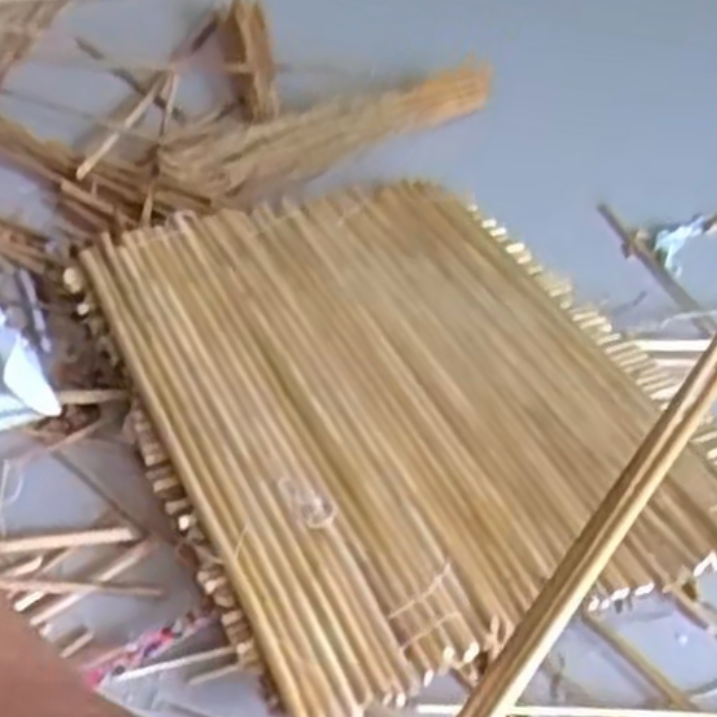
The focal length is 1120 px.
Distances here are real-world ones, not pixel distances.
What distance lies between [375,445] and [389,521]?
7.3 cm

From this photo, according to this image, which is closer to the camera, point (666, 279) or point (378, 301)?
point (378, 301)

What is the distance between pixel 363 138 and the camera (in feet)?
3.60

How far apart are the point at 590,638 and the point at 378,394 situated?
24.9 cm

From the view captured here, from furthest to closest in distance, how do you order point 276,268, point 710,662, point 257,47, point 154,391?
point 257,47 > point 276,268 > point 154,391 > point 710,662

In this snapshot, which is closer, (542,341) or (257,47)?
(542,341)

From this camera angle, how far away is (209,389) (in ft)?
2.94

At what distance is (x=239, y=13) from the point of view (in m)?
1.19

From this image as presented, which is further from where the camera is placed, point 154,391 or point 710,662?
point 154,391

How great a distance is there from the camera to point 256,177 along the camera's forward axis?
41.76 inches

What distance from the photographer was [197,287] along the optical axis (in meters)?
0.95

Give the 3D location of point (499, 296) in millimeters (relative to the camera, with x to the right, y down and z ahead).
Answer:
(126, -55, 992)

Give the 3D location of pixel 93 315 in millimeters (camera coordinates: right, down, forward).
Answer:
(-215, -36, 924)

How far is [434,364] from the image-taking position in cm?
92.5

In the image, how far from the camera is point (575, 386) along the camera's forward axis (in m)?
0.91

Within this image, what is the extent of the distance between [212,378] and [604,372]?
32.2 centimetres

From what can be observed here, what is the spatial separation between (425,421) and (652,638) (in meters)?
0.23

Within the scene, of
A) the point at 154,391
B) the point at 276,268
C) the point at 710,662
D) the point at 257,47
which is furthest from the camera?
the point at 257,47

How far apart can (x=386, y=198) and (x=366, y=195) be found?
2.1 centimetres

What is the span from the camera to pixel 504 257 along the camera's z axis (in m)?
1.03

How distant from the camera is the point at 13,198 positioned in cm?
107.4

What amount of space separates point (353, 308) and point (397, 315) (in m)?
0.04

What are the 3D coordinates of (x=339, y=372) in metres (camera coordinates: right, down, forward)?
(-0.015, 0.011, 0.915)
